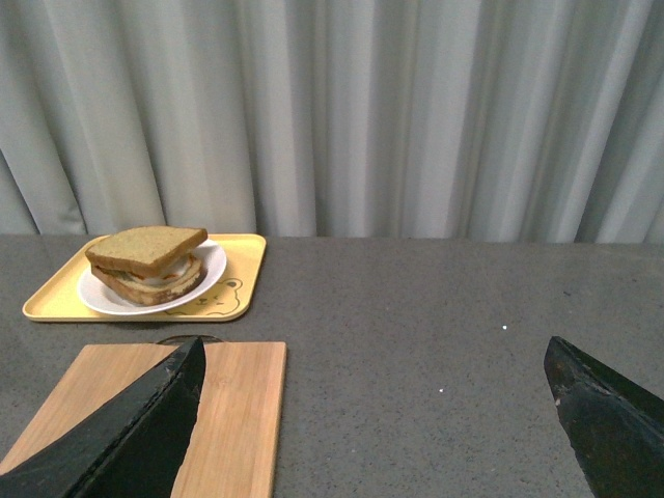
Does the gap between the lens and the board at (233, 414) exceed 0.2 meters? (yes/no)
yes
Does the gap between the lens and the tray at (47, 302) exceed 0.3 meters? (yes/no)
yes
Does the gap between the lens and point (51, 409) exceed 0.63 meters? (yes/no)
no
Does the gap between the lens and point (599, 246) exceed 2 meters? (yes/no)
no
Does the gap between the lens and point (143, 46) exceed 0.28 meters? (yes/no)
yes
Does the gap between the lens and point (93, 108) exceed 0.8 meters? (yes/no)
no
